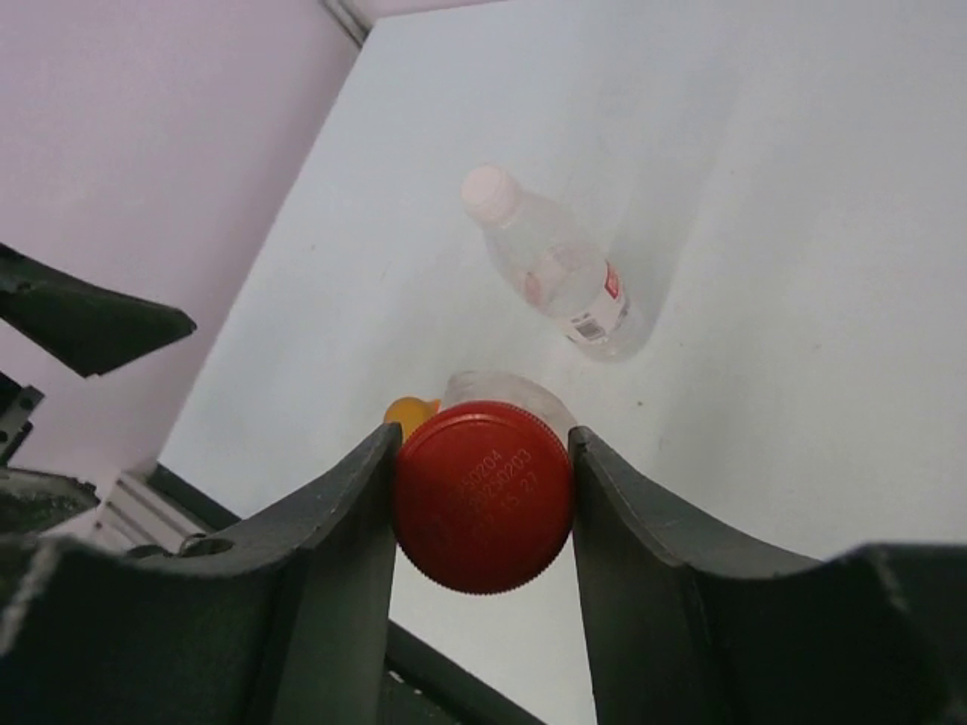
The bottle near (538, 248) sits 14 inches from the camera.
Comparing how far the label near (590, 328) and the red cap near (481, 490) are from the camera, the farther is the label.
